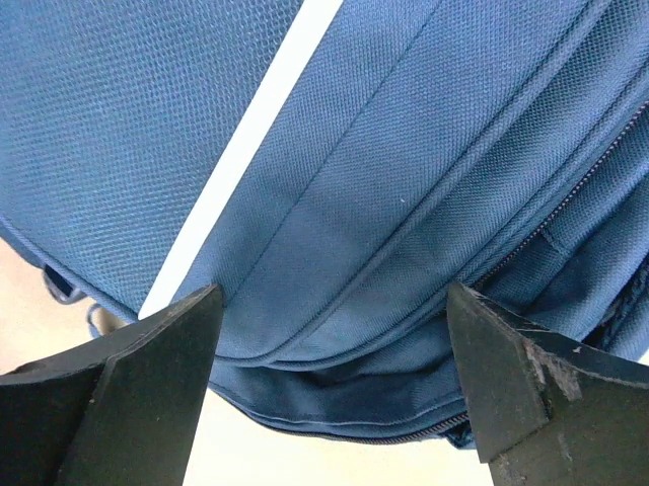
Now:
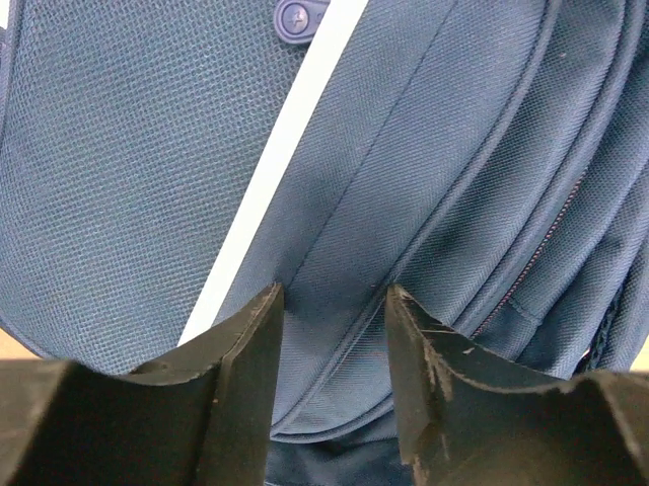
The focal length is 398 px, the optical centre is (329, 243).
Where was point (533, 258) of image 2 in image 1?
[578, 180]
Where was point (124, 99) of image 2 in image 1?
out of view
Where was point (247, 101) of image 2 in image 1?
out of view
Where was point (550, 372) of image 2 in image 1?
[578, 306]
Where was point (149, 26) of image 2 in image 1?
out of view
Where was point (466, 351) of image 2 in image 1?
on the gripper
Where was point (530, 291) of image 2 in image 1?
[568, 218]
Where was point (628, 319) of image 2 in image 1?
out of view
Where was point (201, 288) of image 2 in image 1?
[210, 179]
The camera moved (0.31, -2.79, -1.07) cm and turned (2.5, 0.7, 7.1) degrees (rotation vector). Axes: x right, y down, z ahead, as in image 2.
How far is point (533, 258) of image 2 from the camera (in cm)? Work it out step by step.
Same point in image 1: (578, 180)
Lens distortion: small
Without the rotation = (578, 180) rotated by (-2.5, -0.7, -7.1) degrees = (561, 169)
Shift in y = 169 − 258 = -89 px
Pixels from centre = 169 − 243 = -74 px
Depth = (focal length × move down − pixels from centre × move ahead) / shift = (398 × (-2.79) − (-74) × (-1.07)) / (-89) = (-1110.42 − 79.18) / (-89) = -1189.6 / (-89) = 13.4 cm
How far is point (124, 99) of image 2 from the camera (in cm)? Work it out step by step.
Same point in image 1: out of view, so can't triangulate
Depth by eye ≈ 13.4 cm
